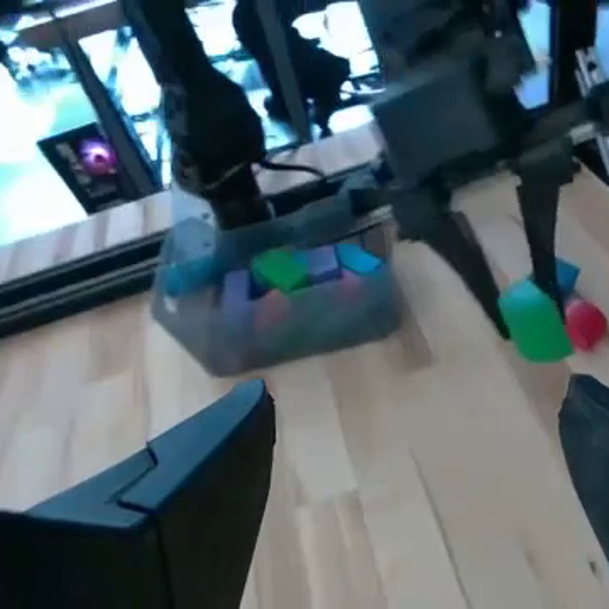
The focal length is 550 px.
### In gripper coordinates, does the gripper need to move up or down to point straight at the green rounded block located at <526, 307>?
down

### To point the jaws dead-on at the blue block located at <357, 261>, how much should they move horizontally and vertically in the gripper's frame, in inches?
left: 0.7 in, down: 2.8 in

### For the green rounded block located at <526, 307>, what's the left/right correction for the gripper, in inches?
right: 2.6 in

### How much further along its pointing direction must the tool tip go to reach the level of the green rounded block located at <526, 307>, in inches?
~5.8 in

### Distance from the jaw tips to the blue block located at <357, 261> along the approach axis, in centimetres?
~38.3 cm

